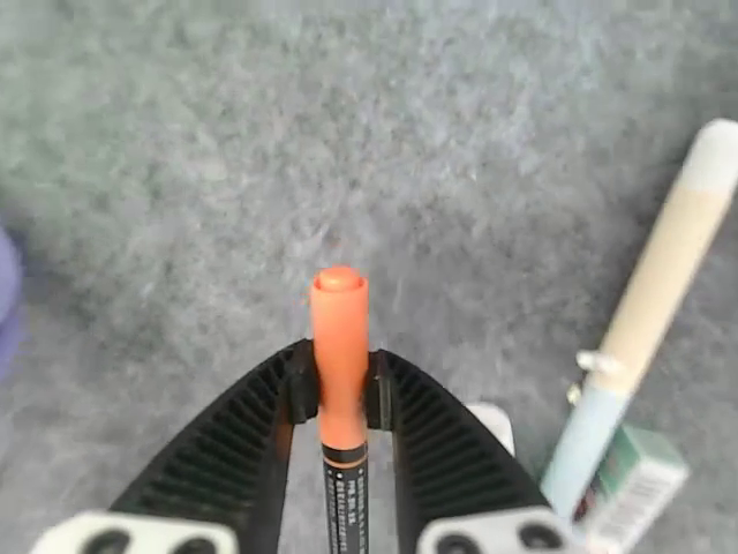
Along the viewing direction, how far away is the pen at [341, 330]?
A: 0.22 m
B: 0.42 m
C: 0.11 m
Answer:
C
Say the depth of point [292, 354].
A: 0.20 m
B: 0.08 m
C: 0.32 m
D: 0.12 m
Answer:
D
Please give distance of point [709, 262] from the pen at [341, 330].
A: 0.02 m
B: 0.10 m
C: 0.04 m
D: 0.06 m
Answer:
B
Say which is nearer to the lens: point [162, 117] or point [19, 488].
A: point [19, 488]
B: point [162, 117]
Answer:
B
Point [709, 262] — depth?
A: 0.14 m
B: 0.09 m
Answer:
A
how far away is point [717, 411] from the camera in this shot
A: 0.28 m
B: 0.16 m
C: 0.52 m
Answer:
B
